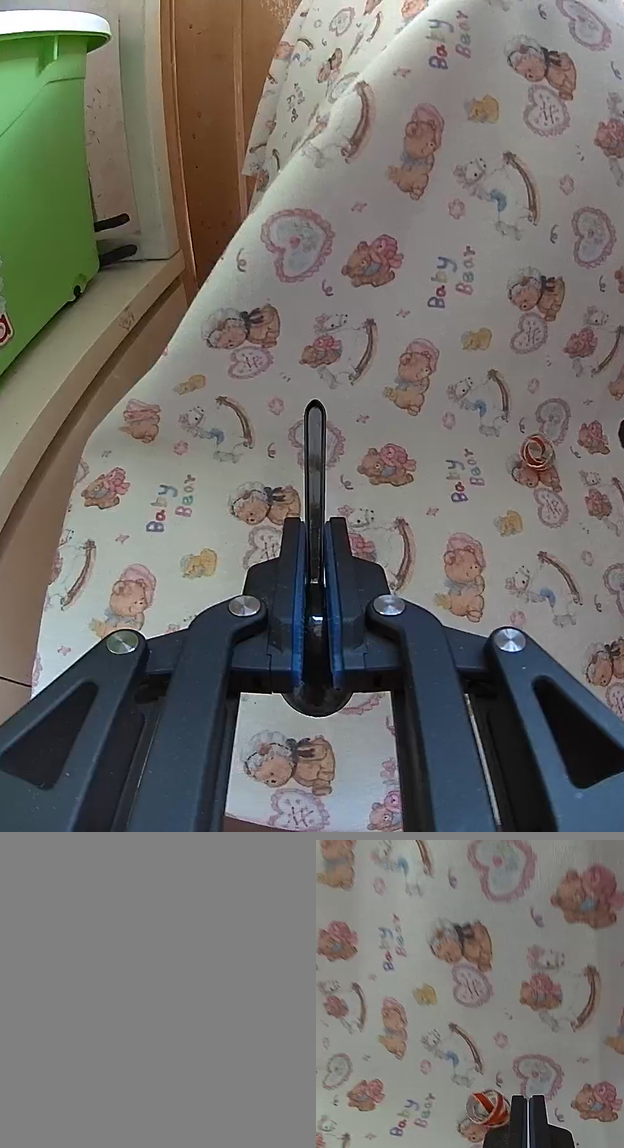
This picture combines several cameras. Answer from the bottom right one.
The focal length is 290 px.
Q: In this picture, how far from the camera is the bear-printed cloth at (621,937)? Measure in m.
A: 0.124 m
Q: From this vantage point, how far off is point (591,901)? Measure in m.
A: 0.121 m
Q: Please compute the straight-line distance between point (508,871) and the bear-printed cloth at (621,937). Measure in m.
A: 0.063 m
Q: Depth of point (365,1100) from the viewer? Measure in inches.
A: 7.9 in
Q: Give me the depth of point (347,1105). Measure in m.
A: 0.198 m
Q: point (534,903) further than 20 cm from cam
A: no
